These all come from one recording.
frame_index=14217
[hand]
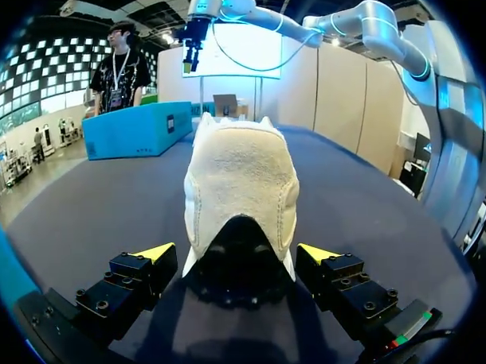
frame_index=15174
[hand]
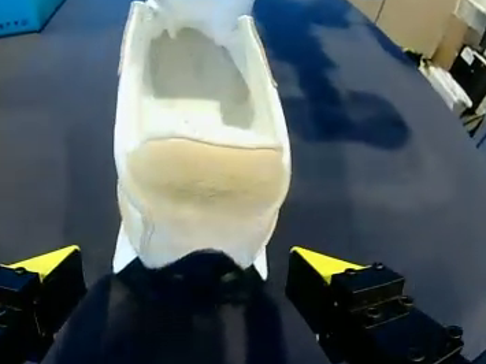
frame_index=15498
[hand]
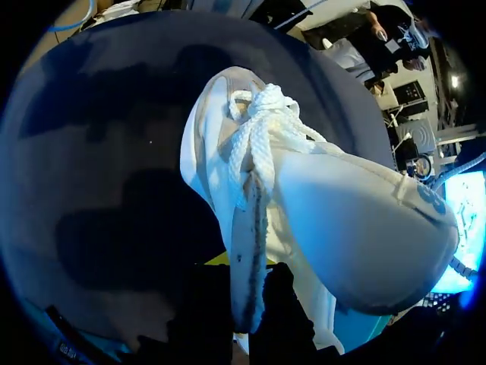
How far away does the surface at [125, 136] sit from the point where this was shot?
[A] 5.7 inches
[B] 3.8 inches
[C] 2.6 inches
A
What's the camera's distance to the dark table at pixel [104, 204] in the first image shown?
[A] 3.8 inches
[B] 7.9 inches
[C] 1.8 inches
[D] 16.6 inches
B
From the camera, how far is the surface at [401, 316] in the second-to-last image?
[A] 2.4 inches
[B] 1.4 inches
A
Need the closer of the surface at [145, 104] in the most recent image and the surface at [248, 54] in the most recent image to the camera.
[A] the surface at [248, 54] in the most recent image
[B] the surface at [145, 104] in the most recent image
B
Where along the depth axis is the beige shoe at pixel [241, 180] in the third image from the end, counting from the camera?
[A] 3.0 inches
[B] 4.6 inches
A
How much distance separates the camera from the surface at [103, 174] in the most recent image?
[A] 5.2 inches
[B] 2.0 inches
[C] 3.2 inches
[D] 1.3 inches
A
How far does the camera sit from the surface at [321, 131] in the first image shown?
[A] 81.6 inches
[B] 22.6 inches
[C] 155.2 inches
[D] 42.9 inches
A
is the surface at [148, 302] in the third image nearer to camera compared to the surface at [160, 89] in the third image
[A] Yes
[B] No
A
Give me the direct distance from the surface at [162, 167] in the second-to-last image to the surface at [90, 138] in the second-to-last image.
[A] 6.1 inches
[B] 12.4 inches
A
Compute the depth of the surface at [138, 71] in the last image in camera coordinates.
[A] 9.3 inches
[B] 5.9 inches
B
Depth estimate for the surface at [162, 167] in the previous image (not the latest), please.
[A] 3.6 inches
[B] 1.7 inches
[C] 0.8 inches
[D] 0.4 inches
A
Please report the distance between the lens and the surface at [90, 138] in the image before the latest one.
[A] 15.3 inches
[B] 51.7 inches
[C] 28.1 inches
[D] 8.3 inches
D
